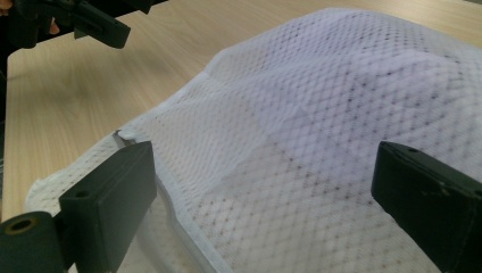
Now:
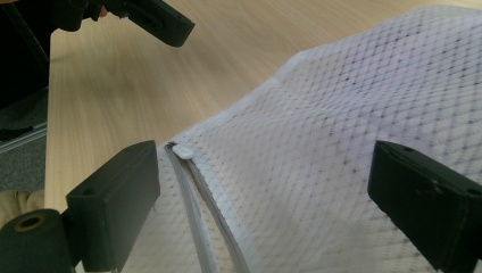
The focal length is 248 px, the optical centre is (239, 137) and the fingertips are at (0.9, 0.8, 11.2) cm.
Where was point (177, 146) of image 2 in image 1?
[122, 131]
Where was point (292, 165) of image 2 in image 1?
[218, 137]
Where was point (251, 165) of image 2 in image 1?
[186, 141]
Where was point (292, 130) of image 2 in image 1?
[217, 109]
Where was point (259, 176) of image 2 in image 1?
[192, 148]
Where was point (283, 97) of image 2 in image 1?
[210, 85]
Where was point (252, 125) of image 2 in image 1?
[186, 110]
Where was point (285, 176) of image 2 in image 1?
[213, 147]
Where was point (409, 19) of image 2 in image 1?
[306, 18]
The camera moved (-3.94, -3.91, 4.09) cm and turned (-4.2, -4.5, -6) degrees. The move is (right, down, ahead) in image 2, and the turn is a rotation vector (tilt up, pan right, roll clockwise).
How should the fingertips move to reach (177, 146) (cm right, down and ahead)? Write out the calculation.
In image 1: (122, 131)
Lens distortion: small
Without the rotation = (122, 131) rotated by (4.2, 4.5, 6) degrees = (147, 102)
Shift in y = 102 - 146 = -44 px
Pixels from centre = 102 - 137 = -35 px
Depth = (focal length * move down - pixels from centre * move ahead) / shift = (248 * (-3.91) - (-35) * 4.09) / (-44) = (-969.68 - (-143.15)) / (-44) = -826.53 / (-44) = 18.8 cm
Right of the camera = (x - centre x) * depth / focal length = (177 - 239) * 18.8 / 248 = -4.7 cm
Down from the camera = (y - centre y) * depth / focal length = (146 - 137) * 18.8 / 248 = 0.7 cm
Offset = (right, down, depth) - fingertips = (-4.7, 0.7, 18.8) - (0.9, 0.8, 11.2) = (-5.6, -0.1, 7.6) cm
Between the fingers? no
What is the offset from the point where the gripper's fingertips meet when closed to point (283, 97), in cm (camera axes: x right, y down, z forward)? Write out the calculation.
In image 1: (210, 85)
Lens distortion: small
Without the rotation = (210, 85) rotated by (4.2, 4.5, 6) degrees = (236, 64)
Shift in x = 236 - 283 = -47 px
Pixels from centre = 236 - 239 = -3 px
Depth = (focal length * move right - pixels from centre * move ahead) / shift = (248 * (-3.94) - (-3) * 4.09) / (-47) = (-977.12 - (-12.27)) / (-47) = -964.85 / (-47) = 20.5 cm
Right of the camera = (x - centre x) * depth / focal length = (283 - 239) * 20.5 / 248 = 3.6 cm
Down from the camera = (y - centre y) * depth / focal length = (97 - 137) * 20.5 / 248 = -3.3 cm
Offset = (right, down, depth) - fingertips = (3.6, -3.3, 20.5) - (0.9, 0.8, 11.2) = (2.7, -4.1, 9.3) cm
Between the fingers? no
